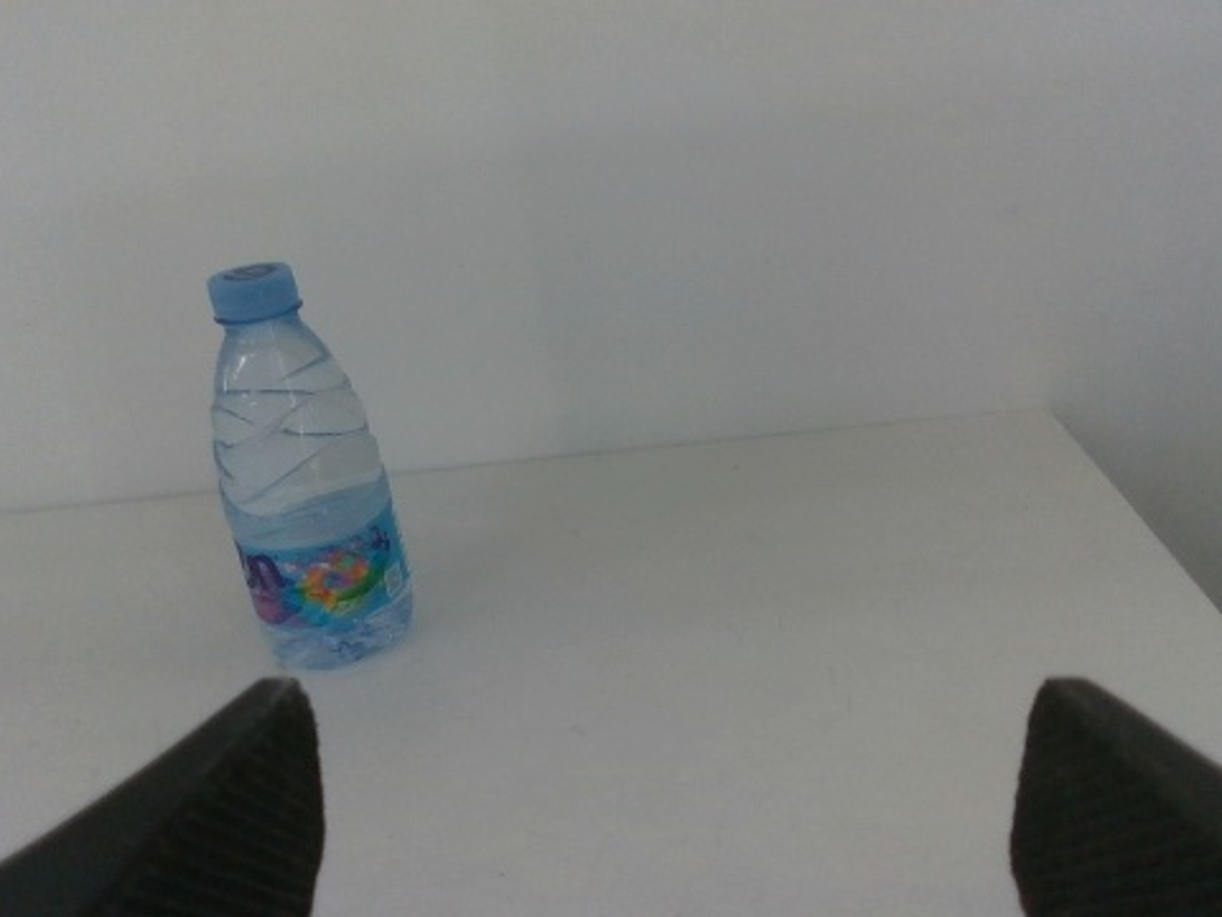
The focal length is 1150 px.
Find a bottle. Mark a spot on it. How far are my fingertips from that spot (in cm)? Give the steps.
Where the fingertips would meet: at (672, 763), depth: about 11.9 cm
Bottle: at (306, 492), depth: about 44.7 cm
Ahead = object depth - fingertip depth = 44.7 - 11.9 = 32.8 cm
Right of the fingertips: about -12.4 cm
Down from the fingertips: about -1.8 cm
Distance = sqrt(ahead^2 + right^2 + down^2) = sqrt(32.8^2 + (-12.4)^2 + (-1.8)^2) = 35.1 cm
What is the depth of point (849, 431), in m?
0.639
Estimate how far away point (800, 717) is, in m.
0.420
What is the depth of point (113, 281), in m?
0.618
